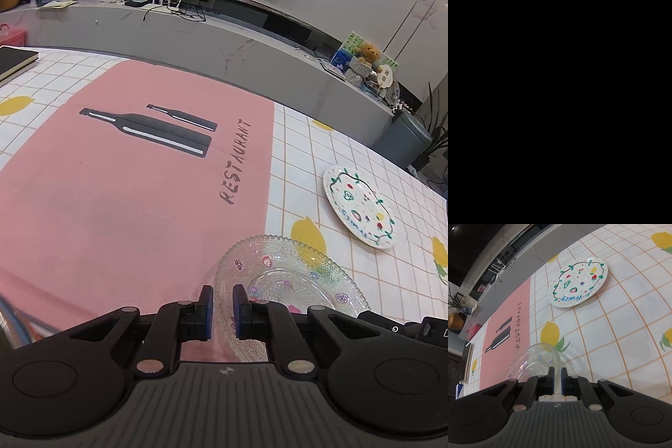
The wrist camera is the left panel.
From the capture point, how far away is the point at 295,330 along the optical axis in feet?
0.259

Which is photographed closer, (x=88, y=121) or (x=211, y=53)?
(x=88, y=121)

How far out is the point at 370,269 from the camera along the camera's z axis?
28.4cm

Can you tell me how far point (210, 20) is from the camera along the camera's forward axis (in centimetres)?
108.9

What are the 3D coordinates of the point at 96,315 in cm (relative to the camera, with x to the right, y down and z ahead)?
(-9.5, 6.7, 16.6)

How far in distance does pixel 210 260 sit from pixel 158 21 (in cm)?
140.0

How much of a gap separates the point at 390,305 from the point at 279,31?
161.5 centimetres

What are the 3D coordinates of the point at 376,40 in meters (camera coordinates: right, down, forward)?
(0.922, -1.129, 1.056)

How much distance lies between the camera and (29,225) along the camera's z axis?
181 mm

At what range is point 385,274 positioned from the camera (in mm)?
289

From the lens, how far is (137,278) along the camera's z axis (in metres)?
0.193

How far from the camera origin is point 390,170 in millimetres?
463

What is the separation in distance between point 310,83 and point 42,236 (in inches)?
56.61

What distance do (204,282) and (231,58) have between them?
1342 mm

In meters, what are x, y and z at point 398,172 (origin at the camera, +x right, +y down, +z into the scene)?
(0.396, -0.121, 0.476)

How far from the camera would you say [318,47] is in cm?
125.9

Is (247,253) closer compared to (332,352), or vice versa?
(332,352)

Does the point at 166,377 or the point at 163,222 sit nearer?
the point at 166,377

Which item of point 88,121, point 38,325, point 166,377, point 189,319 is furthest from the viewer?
point 88,121

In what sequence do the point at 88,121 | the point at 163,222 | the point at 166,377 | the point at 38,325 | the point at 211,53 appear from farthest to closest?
the point at 211,53, the point at 88,121, the point at 163,222, the point at 38,325, the point at 166,377

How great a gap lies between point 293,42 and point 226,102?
4.474ft

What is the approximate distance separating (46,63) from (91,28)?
3.897 ft

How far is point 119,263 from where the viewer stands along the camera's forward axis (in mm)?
195
